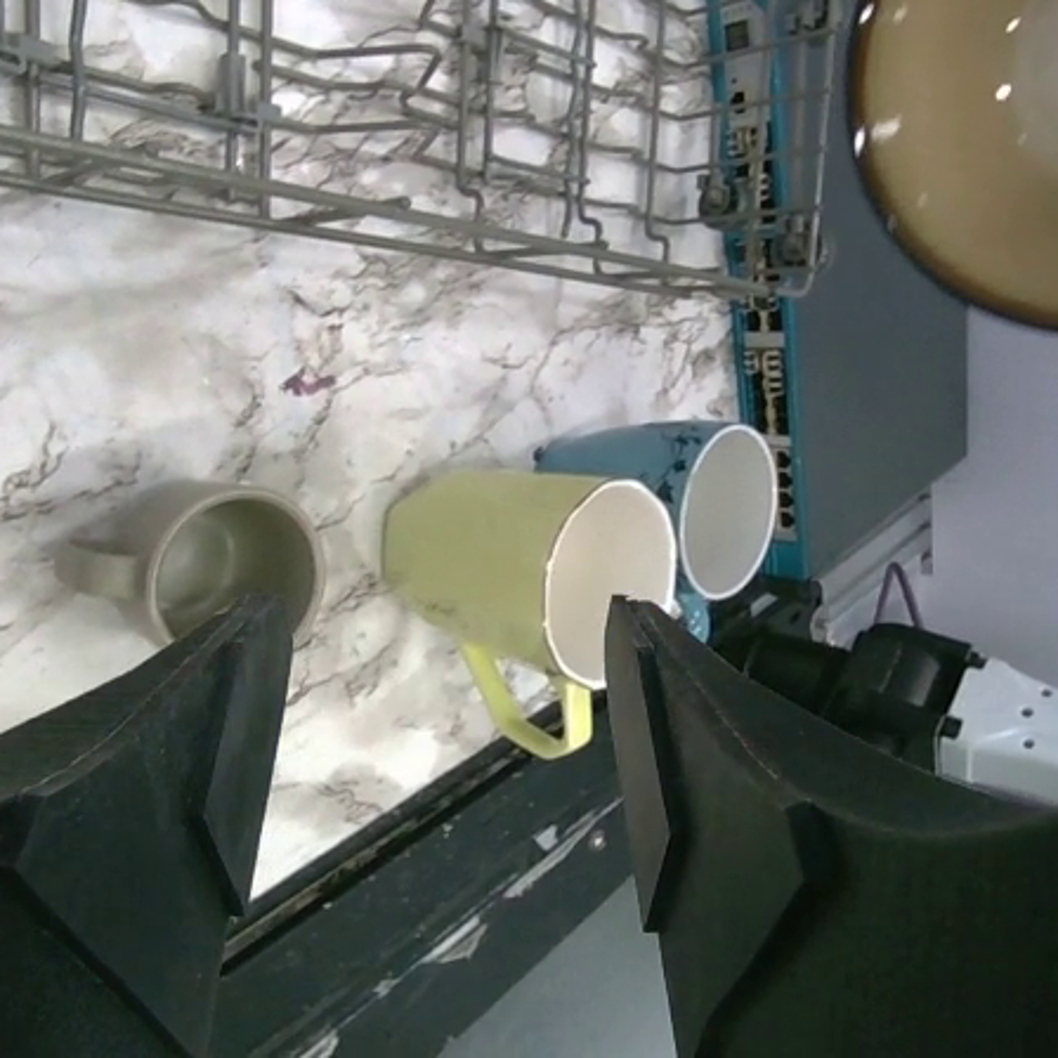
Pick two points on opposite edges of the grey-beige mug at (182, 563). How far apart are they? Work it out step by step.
True span ~ 8.9 cm
Opposite edges: (55, 563), (322, 563)
Span in pixels = 322 - 55 = 267 px
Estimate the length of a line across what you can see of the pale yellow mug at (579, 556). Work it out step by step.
True span ~ 9.9 cm
Opposite edges: (464, 644), (656, 499)
Span in pixels = sqrt((656 - 464)**2 + (644 - 499)**2) = 241 px
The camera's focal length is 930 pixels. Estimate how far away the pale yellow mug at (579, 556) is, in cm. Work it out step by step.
Distance from the camera = focal length * true span / span in pixels = 930 * 9.9 / 241 = 38.2 cm
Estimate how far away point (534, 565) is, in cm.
33.9
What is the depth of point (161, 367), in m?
0.342
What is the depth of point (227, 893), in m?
0.114
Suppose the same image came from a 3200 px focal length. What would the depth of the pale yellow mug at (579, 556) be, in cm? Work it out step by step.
Distance from the camera = focal length * true span / span in pixels = 3200 * 9.9 / 241 = 131.5 cm
